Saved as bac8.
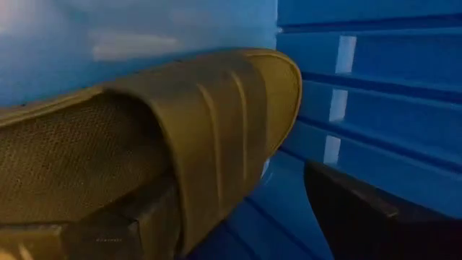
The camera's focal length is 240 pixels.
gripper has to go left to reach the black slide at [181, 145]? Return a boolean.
true
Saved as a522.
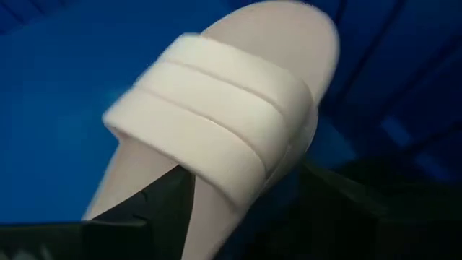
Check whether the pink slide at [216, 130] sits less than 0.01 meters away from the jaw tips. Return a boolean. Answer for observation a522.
false
